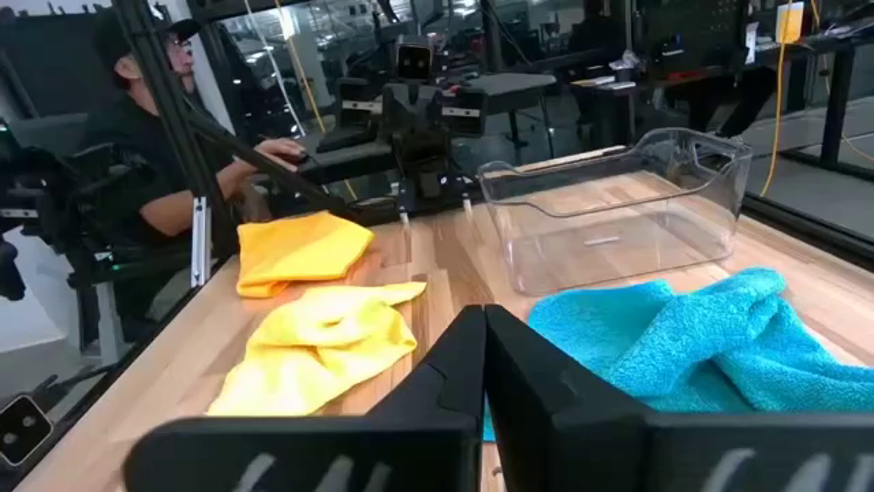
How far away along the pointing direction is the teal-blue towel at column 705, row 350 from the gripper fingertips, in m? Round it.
roughly 0.16m
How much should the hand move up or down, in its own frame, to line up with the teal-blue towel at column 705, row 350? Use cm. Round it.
down 11cm
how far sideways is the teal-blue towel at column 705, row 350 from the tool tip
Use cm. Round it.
right 16cm
